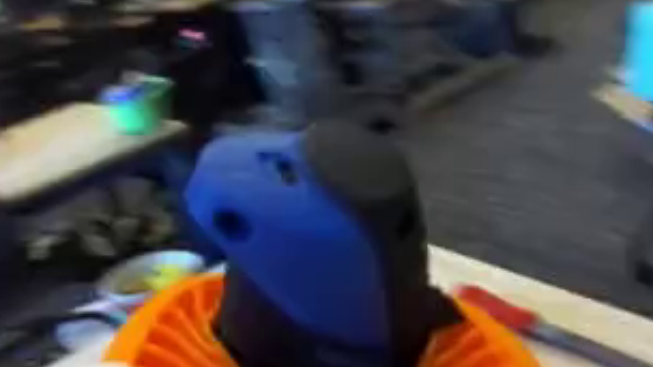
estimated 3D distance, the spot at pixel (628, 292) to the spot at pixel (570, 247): 37 cm
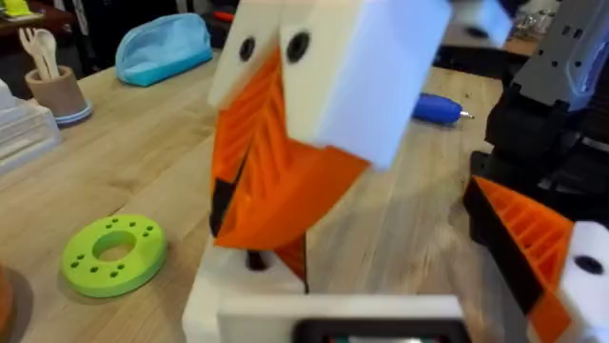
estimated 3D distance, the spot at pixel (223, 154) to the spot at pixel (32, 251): 29 cm
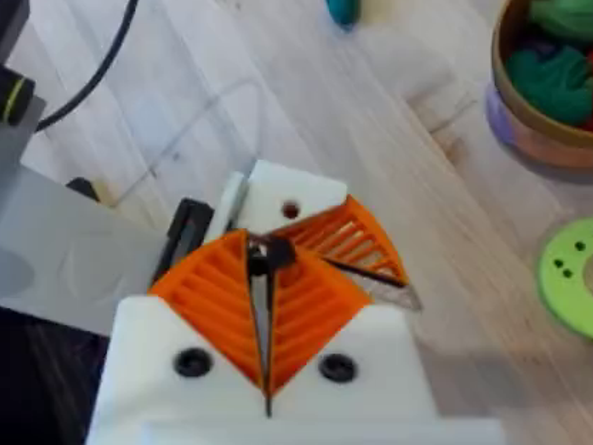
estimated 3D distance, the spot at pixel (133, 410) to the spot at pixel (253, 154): 38 cm
